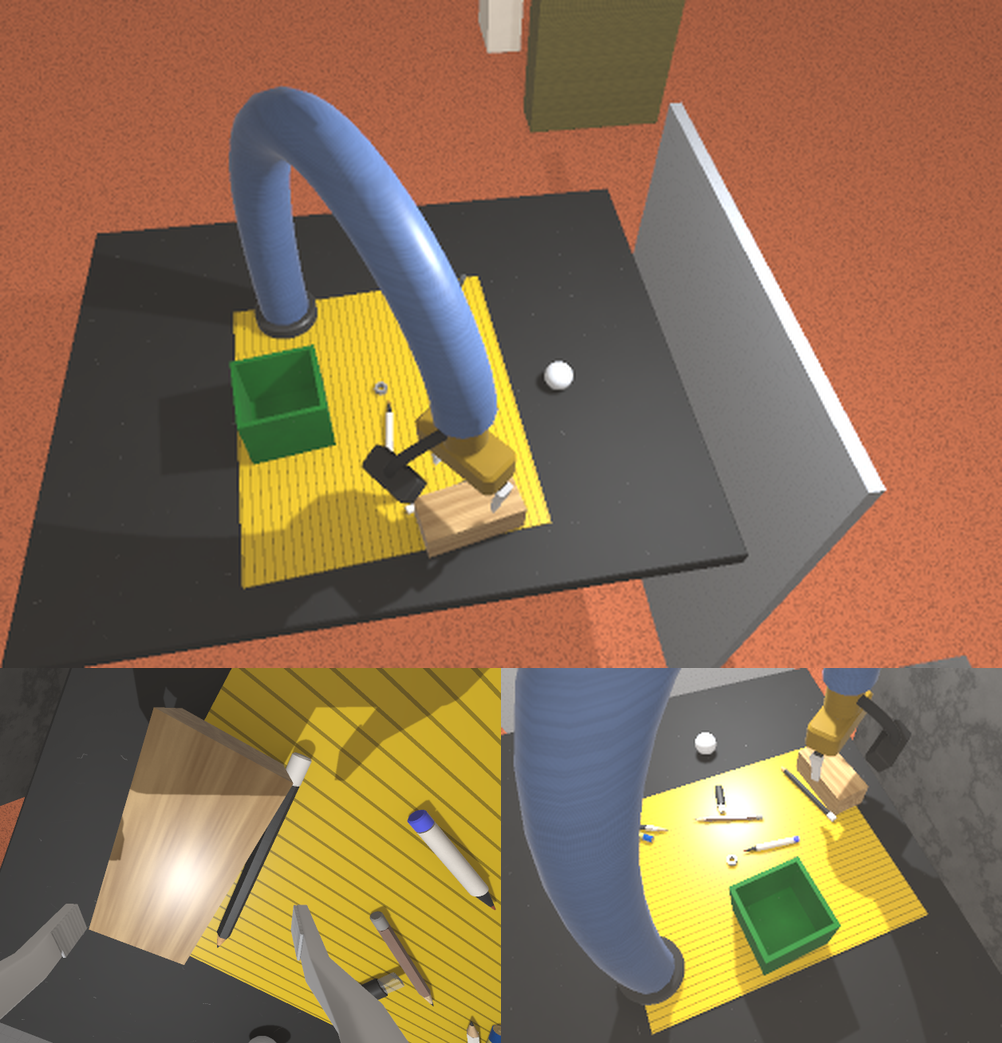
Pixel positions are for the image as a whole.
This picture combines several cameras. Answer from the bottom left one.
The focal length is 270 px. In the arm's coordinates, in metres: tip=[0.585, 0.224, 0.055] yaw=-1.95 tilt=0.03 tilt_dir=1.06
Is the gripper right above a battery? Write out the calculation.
Battery: pixel (495, 1042)
Where the gripper would land: (197, 881)
Error right in the picture ≈ 0.253 m
Error up in the picture ≈ -0.195 m
Picture right, in the arm's axes = (cos(yaw), sin(yaw)) = (cos(-1.95), sin(-1.95)) = (-0.370, -0.929)
Picture up, in the arm's axes = (-sin(yaw), cos(yaw)) = (0.929, -0.370)
Move = error right * picture right + error up * picture up = 0.253 * (-0.370, -0.929) + (-0.195) * (0.929, -0.370) = (-0.275, -0.163) m
Goal = tip + move = (0.585, 0.224) + (-0.275, -0.163) = (0.310, 0.061) m
Distance to move = sqrt((-0.275)^2 + (-0.163)^2) = 0.320 m
Lined up (within 0.02 m)? 0.320 >= 0.02, so no
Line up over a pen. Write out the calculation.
Pen: pixel (450, 855)
Where the gripper would land: (197, 881)
Error right in the picture ≈ 0.143 m
Error up in the picture ≈ -0.001 m
Picture right, in the arm's axes = (cos(yaw), sin(yaw)) = (cos(-1.95), sin(-1.95)) = (-0.370, -0.929)
Picture up, in the arm's axes = (-sin(yaw), cos(yaw)) = (0.929, -0.370)
Move = error right * picture right + error up * picture up = 0.143 * (-0.370, -0.929) + (-0.001) * (0.929, -0.370) = (-0.054, -0.132) m
Goal = tip + move = (0.585, 0.224) + (-0.054, -0.132) = (0.531, 0.092) m
Distance to move = sqrt((-0.054)^2 + (-0.132)^2) = 0.143 m
Lined up already (within 0.02 m)? 0.143 >= 0.02, so no
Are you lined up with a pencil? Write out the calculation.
Pencil: pixel (262, 849)
Where the gripper would land: (197, 881)
Error right in the picture ≈ 0.033 m
Error up in the picture ≈ 0.001 m
Picture right, in the arm's axes = (cos(yaw), sin(yaw)) = (cos(-1.95), sin(-1.95)) = (-0.370, -0.929)
Picture up, in the arm's axes = (-sin(yaw), cos(yaw)) = (0.929, -0.370)
Move = error right * picture right + error up * picture up = 0.033 * (-0.370, -0.929) + 0.001 * (0.929, -0.370) = (-0.011, -0.031) m
Goal = tip + move = (0.585, 0.224) + (-0.011, -0.031) = (0.574, 0.193) m
Distance to move = sqrt((-0.011)^2 + (-0.031)^2) = 0.033 m
Lined up (within 0.02 m)? 0.033 >= 0.02, so no
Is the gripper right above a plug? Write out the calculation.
Plug: pixel (384, 985)
Where the gripper would land: (197, 881)
Error right in the picture ≈ 0.135 m
Error up in the picture ≈ -0.120 m
Picture right, in the arm's axes = (cos(yaw), sin(yaw)) = (cos(-1.95), sin(-1.95)) = (-0.370, -0.929)
Picture up, in the arm's axes = (-sin(yaw), cos(yaw)) = (0.929, -0.370)
Move = error right * picture right + error up * picture up = 0.135 * (-0.370, -0.929) + (-0.120) * (0.929, -0.370) = (-0.161, -0.081) m
Goal = tip + move = (0.585, 0.224) + (-0.161, -0.081) = (0.424, 0.143) m
Distance to move = sqrt((-0.161)^2 + (-0.081)^2) = 0.180 m
Lined up (within 0.02 m)? 0.180 >= 0.02, so no
